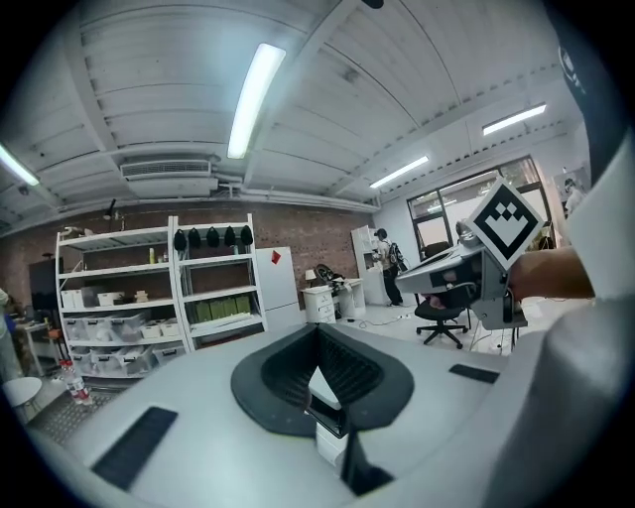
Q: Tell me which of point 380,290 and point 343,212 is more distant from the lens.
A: point 343,212
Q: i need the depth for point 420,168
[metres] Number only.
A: 2.82
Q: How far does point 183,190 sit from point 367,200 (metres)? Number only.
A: 4.80
